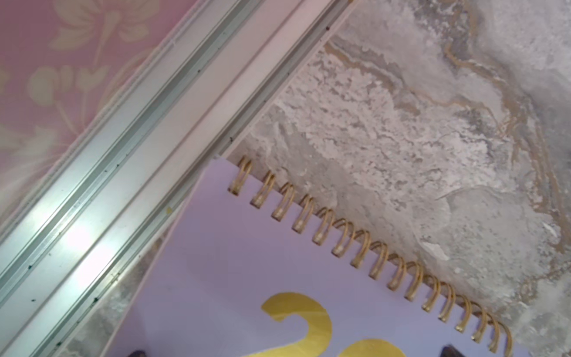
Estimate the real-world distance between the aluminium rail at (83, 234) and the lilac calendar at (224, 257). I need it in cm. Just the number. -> 9.6
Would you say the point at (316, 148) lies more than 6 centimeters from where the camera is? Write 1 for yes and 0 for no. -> 1
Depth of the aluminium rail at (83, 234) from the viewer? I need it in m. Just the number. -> 0.151
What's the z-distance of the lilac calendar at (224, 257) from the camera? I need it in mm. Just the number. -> 101
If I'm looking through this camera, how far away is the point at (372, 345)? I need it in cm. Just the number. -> 10.9
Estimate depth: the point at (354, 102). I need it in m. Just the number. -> 0.118
